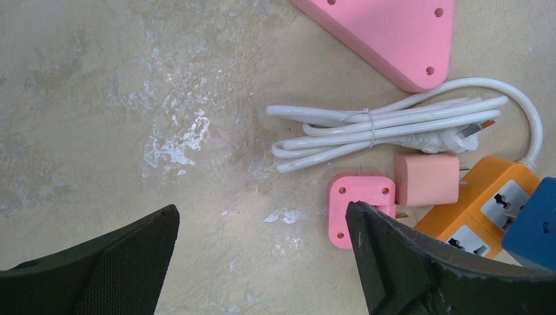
Input: If the left and right halves of the photo were swapped, would the blue plug cube at (530,239) end up in the right half?
Output: no
Input: A box must be placed so both the blue plug cube at (530,239) and the pink adapter at (397,31) are to its left in the image. Which one should it sit just beside, the blue plug cube at (530,239) or the pink adapter at (397,31)?
Output: the blue plug cube
Input: Which side of the image has the pink adapter at (397,31) in it, left or right?
Output: right
